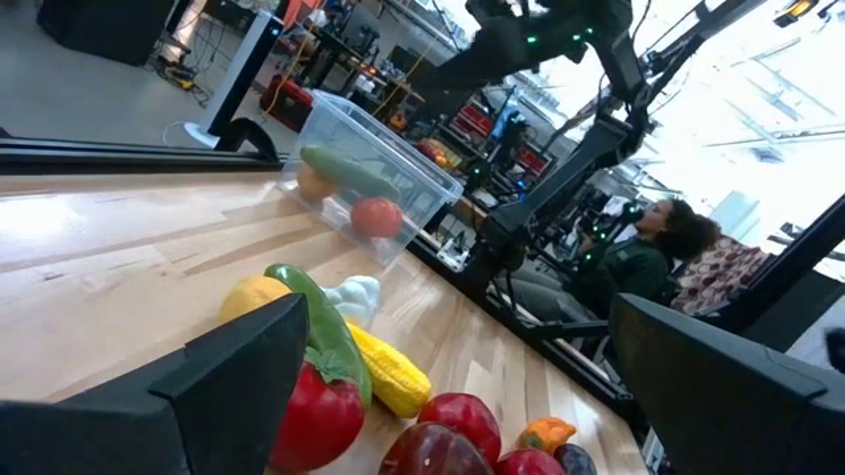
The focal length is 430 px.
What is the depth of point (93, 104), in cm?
238.0
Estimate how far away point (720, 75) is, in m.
4.186
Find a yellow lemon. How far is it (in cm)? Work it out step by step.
Location: (256, 290)
Endpoints: (221, 307), (278, 280)
Span in the image = √((278 − 221)² + (307 − 280)²) = 63 px
Physical span ≈ 4.5 cm
Distance = focal length × physical span ÷ span in the image = 430 × 4.5 ÷ 63 = 30.7 cm
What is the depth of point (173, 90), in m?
3.322
